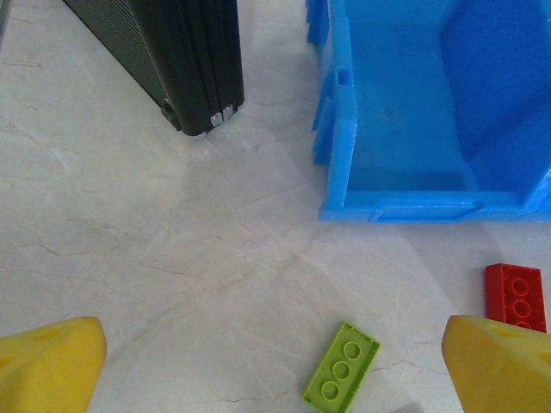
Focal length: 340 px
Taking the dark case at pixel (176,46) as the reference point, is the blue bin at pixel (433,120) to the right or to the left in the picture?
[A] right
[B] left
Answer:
[A] right
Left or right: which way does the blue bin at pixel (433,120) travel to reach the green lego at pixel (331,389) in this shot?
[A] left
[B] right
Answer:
[A] left
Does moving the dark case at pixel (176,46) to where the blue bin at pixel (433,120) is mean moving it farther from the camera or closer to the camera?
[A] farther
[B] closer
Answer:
[A] farther
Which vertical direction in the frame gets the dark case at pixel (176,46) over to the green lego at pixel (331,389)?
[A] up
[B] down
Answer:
[B] down
